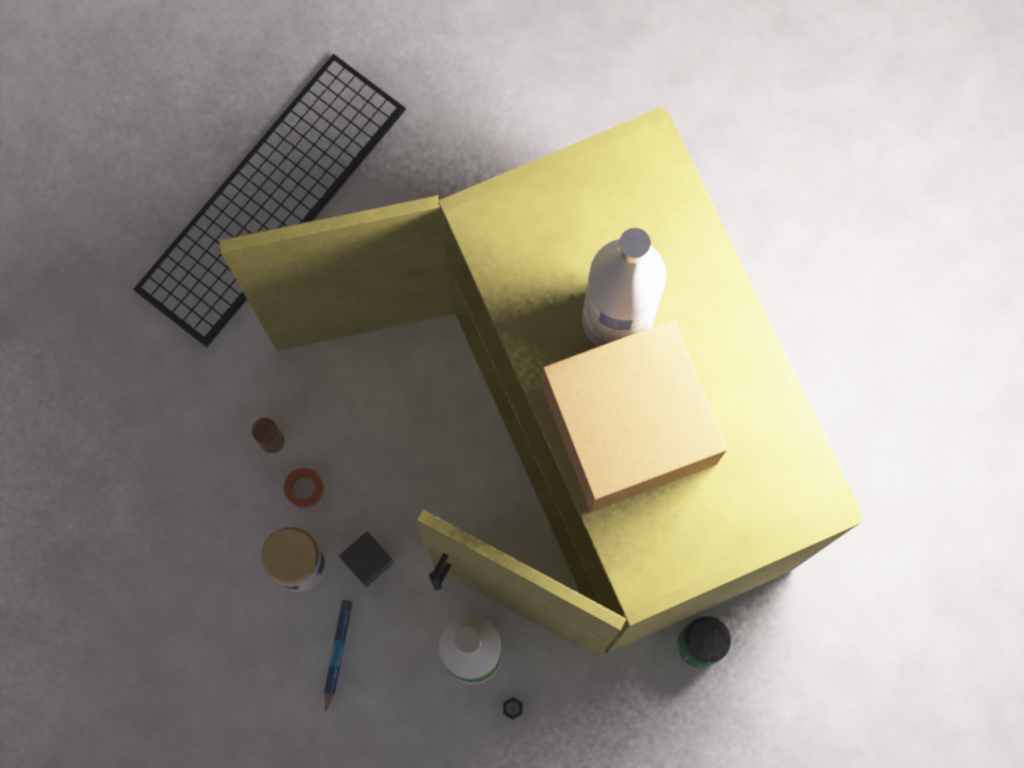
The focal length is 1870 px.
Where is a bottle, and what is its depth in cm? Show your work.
Position in the image: (470, 649)
Endpoints: (470, 615), (470, 683)
Apparent size = 683 - 615 = 68 px
Physical size ~ 8.4 cm
Depth = focal length * physical size / apparent size = 1870 * 8.4 / 68 = 231.0 cm
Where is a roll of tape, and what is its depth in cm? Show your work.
Position in the image: (297, 476)
Endpoints: (290, 474), (317, 501)
Apparent size = sqrt((317 - 290)**2 + (501 - 474)**2) = 38 px
Physical size ~ 5.2 cm
Depth = focal length * physical size / apparent size = 1870 * 5.2 / 38 = 255.9 cm
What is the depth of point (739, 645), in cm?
246.2
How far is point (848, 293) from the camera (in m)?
2.558
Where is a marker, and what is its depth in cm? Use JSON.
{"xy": [337, 651], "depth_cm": 244.6}
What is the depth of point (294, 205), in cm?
256.6
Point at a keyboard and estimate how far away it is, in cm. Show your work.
Position in the image: (270, 193)
Endpoints: (170, 318), (369, 81)
Apparent size = sqrt((369 - 170)**2 + (318 - 81)**2) = 309 px
Physical size ~ 43.1 cm
Depth = focal length * physical size / apparent size = 1870 * 43.1 / 309 = 260.8 cm
